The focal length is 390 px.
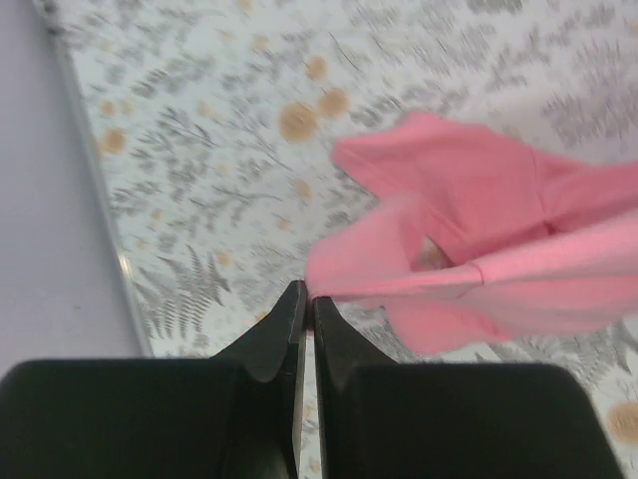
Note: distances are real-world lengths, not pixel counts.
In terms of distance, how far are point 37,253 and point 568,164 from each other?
50.5cm

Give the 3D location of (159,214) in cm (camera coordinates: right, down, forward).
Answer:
(-17.4, -3.3, 44.6)

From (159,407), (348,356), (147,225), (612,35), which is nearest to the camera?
(159,407)

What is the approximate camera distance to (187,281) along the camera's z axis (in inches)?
17.50

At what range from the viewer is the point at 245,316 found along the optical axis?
0.43 meters

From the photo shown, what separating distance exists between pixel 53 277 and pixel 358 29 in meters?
0.40

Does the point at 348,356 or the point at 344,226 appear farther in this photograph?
the point at 344,226

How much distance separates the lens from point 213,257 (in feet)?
1.42

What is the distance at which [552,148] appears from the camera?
0.34 m

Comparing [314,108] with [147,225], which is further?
[147,225]

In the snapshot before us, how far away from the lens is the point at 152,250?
1.488 ft

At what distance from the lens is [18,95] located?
43.4cm

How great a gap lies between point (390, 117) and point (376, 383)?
0.37m

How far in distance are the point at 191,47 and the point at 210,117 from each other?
0.08 meters

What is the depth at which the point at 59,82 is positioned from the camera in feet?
1.58

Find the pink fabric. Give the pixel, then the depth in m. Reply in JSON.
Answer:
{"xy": [478, 230], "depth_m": 0.314}

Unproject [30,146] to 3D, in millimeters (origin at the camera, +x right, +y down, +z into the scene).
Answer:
(-313, -108, 431)

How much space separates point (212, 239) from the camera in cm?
43.1
